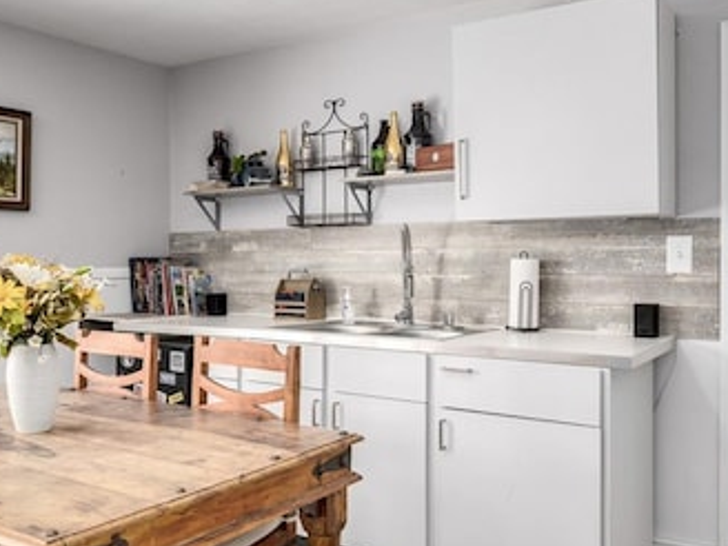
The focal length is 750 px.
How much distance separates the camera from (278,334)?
3.15 meters

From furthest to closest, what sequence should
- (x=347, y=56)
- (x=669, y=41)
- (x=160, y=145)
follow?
(x=160, y=145) > (x=347, y=56) > (x=669, y=41)

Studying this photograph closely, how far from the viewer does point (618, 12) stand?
2.65 m

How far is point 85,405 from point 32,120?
1.99m

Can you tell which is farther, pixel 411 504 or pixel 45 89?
pixel 45 89

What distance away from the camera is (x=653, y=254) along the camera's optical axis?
2930mm

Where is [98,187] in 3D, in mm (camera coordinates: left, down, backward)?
(1426, -460, -4025)

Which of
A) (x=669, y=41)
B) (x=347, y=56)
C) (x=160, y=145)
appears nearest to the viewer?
(x=669, y=41)

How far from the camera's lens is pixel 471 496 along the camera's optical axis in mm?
2656

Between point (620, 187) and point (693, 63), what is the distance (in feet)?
2.03

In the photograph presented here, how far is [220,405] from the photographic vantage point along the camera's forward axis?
7.76 ft

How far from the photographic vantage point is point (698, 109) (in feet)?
9.29

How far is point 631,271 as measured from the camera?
117 inches

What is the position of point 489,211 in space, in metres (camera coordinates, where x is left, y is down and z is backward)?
(-0.49, -0.24, -2.96)

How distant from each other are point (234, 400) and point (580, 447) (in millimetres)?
1109

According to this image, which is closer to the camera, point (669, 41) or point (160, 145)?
point (669, 41)

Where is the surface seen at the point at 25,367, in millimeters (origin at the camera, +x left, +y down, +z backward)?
(850, 236, -1885)

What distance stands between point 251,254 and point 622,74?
2.19m

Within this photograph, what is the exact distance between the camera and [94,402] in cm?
231

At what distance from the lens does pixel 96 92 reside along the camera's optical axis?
4019 mm

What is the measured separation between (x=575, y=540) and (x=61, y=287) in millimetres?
1758

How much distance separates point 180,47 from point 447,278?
1919 millimetres
